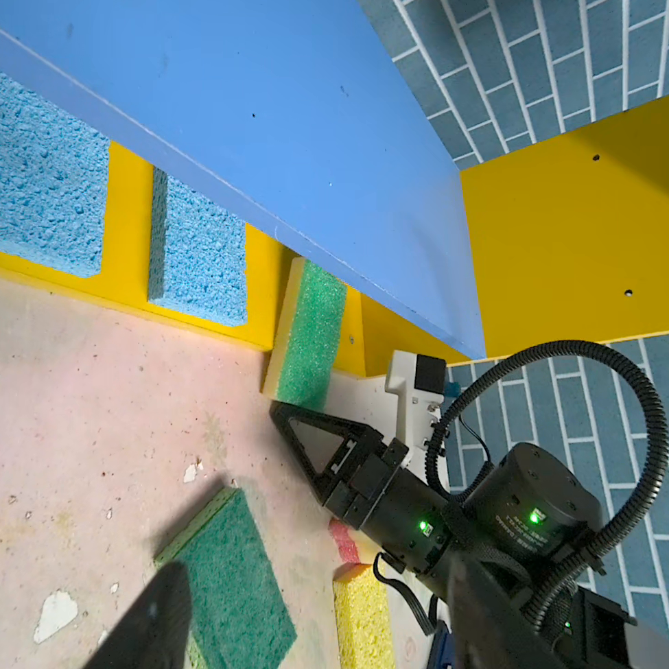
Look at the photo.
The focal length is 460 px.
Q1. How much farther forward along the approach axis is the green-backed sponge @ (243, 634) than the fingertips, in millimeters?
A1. Roughly 117 millimeters.

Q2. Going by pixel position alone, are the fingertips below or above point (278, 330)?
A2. In the photo, the fingertips are below point (278, 330).

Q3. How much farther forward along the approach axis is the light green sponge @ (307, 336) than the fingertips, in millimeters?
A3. Roughly 291 millimeters.

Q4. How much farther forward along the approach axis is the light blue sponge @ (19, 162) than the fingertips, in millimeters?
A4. Roughly 170 millimeters.

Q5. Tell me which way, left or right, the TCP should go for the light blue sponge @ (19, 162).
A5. Left, I think.

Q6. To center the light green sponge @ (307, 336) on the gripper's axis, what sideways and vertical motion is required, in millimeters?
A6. The sideways and vertical offset from the gripper's axis to the light green sponge @ (307, 336) is 3 millimeters to the left and 113 millimeters down.

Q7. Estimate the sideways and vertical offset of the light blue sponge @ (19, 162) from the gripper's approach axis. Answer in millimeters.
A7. To center the light blue sponge @ (19, 162) on the tool axis, the gripper moves 140 millimeters to the left and 48 millimeters up.

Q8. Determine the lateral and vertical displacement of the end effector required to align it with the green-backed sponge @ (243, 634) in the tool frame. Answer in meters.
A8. It's 0.043 meters to the left and 0.218 meters down in the gripper's frame.

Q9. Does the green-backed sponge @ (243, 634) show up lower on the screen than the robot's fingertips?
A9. Yes.

